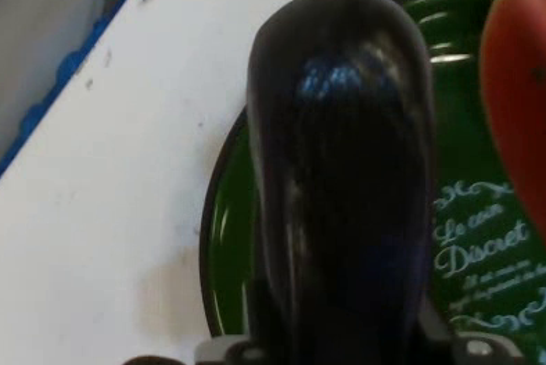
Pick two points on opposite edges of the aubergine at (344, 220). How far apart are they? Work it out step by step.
Real span ≈ 3.0 cm
Opposite edges: (261, 220), (430, 220)
Apparent span = 430 − 261 = 169 px
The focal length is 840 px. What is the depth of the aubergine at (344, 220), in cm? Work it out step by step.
Distance from the camera = focal length × real span / apparent span = 840 × 3.0 / 169 = 14.9 cm
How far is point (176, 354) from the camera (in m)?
0.40
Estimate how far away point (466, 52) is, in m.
0.36
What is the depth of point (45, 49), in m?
0.62
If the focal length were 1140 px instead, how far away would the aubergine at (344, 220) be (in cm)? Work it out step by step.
Distance from the camera = focal length × real span / apparent span = 1140 × 3.0 / 169 = 20.2 cm
